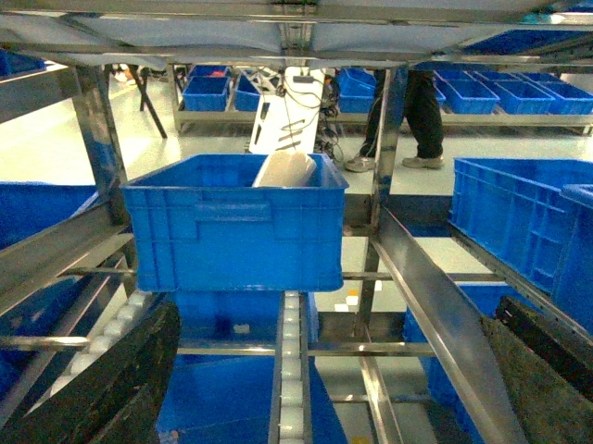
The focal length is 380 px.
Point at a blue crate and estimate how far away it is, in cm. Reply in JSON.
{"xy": [233, 222], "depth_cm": 53.0}
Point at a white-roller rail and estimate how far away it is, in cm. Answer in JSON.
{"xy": [291, 369], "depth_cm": 43.3}
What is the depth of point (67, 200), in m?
0.84
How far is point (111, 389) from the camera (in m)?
0.07
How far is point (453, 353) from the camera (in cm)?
46.6
